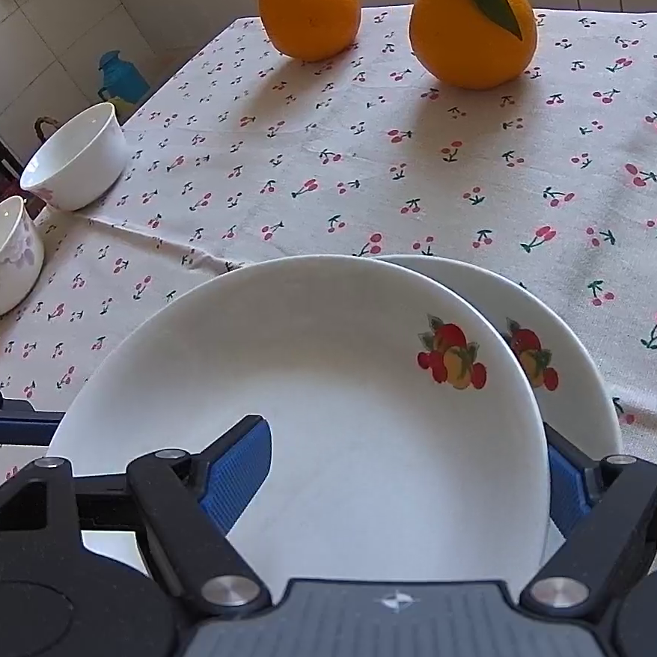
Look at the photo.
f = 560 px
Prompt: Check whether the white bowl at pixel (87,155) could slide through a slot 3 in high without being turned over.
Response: Yes.

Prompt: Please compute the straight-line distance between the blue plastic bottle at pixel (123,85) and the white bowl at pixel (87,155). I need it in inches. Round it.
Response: Approx. 58 in.

